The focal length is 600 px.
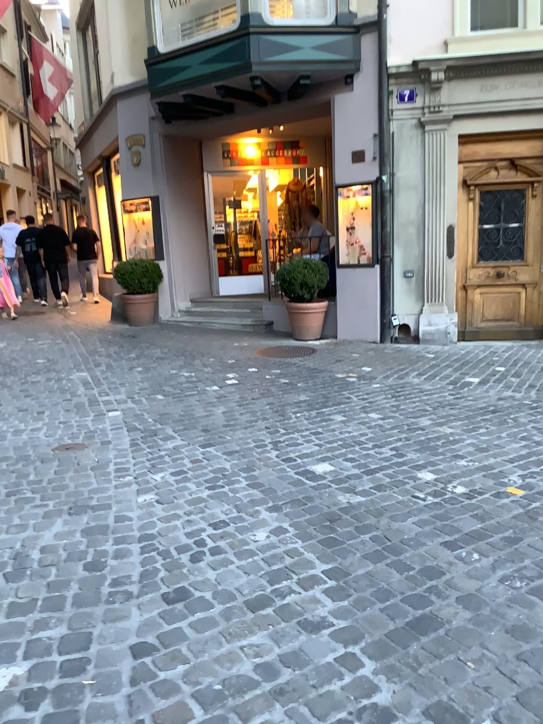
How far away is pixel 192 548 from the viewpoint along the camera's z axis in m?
2.46

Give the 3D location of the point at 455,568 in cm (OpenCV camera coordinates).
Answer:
(69, 80, 225)

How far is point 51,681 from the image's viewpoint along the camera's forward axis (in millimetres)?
1738

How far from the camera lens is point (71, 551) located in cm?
248

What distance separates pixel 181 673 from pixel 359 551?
909 mm

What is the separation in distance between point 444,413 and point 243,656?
305 cm

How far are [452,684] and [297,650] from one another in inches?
17.7

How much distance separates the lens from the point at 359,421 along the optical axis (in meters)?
4.28

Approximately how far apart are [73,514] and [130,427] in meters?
1.39

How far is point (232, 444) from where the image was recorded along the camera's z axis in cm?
383

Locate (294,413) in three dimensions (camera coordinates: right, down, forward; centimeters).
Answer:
(18, 44, 452)

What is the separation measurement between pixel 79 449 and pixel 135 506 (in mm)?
1018

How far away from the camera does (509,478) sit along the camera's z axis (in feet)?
10.3

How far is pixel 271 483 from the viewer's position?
10.4ft

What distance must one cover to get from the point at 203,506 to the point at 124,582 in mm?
705

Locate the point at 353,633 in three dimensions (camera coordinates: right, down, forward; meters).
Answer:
(0.26, 0.87, 1.88)

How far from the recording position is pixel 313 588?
84.3 inches

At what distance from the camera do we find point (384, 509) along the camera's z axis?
110 inches
